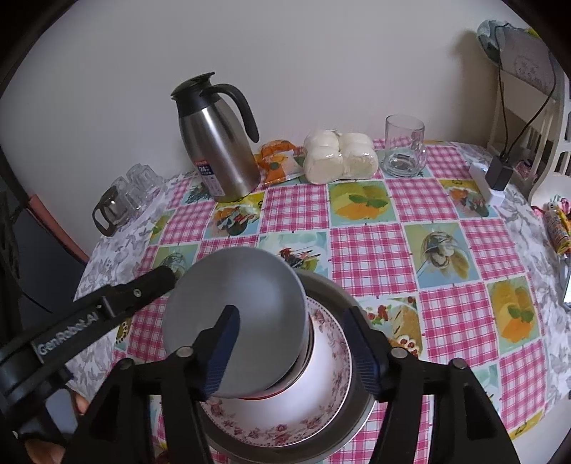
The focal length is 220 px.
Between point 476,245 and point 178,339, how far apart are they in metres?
0.429

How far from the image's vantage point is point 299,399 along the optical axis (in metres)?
0.194

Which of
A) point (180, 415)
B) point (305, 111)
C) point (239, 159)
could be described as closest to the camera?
point (180, 415)

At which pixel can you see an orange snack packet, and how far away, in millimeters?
[278,160], 436 millimeters

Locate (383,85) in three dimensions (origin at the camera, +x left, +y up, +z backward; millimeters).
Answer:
(-231, 411, -389)

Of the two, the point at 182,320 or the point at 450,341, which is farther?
the point at 450,341

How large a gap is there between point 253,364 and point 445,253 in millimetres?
319

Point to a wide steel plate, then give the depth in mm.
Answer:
(334,288), 231 mm

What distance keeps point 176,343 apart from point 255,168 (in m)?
0.404

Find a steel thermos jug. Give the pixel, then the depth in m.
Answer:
(217, 142), 0.358 m

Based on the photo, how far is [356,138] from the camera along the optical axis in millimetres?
382

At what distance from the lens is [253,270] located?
164 millimetres

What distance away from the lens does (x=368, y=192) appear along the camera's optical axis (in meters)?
0.384

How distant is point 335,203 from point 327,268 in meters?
0.132

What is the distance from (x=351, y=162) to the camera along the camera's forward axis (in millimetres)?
376

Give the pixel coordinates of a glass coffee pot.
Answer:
(110, 207)

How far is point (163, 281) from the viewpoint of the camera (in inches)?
5.14

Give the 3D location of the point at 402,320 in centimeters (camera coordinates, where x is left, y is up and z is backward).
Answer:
(-14.8, -9.0, -24.9)

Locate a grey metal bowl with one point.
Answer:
(239, 306)

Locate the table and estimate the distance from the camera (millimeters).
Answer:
(371, 250), 319 millimeters

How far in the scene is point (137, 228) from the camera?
51.0 cm

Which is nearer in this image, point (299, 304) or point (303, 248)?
point (299, 304)

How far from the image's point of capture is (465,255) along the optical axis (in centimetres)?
27.0
